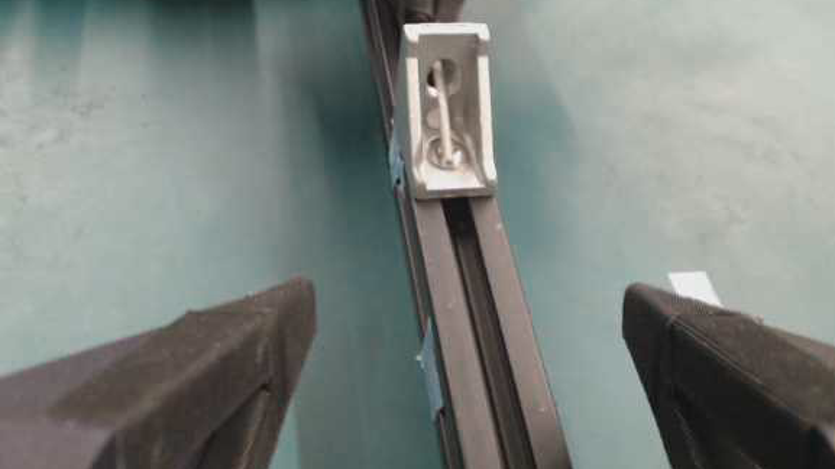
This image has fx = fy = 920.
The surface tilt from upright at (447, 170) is 82°.
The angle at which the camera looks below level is 46°.
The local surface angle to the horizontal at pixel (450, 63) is 88°.
